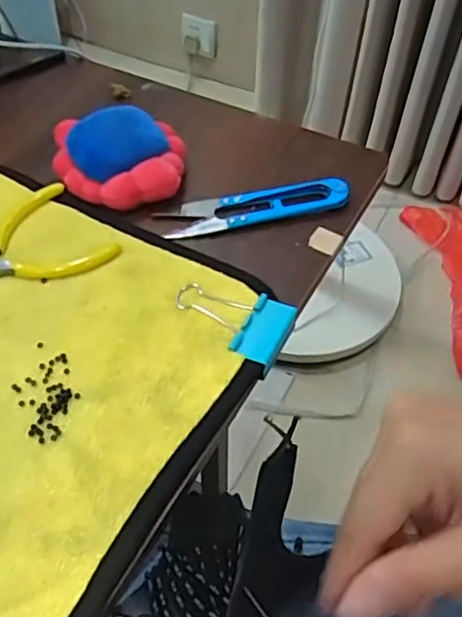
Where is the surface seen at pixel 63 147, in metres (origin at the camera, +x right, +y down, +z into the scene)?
(-0.109, -0.105, 0.384)

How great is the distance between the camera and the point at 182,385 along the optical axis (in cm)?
29.6

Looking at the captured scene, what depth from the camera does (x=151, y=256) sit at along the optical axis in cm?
34.9

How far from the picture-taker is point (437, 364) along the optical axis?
97.6 cm

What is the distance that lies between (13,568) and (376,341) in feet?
2.686

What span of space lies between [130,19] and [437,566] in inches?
57.72

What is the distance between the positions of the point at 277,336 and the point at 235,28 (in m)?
1.228

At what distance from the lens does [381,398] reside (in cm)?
93.3

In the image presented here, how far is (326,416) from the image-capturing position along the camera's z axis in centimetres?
92.0

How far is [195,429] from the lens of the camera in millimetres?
281

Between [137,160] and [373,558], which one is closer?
[373,558]

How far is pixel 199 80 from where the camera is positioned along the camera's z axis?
1.515 meters

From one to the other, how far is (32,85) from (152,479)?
0.349m

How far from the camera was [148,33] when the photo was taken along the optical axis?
1.443 m

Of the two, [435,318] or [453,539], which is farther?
[435,318]

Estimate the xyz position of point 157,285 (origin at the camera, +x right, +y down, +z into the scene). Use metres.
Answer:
(-0.041, -0.013, 0.335)

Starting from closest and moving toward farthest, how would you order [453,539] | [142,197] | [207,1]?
[453,539], [142,197], [207,1]

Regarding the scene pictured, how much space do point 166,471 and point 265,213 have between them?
171 millimetres

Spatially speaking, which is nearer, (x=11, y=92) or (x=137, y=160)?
(x=137, y=160)

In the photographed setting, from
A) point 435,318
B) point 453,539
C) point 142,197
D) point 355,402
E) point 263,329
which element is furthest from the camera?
point 435,318

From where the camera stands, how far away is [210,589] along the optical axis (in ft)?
0.833

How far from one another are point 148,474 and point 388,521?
104 millimetres

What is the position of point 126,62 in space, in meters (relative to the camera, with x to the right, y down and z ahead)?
(-0.284, -0.668, 1.612)
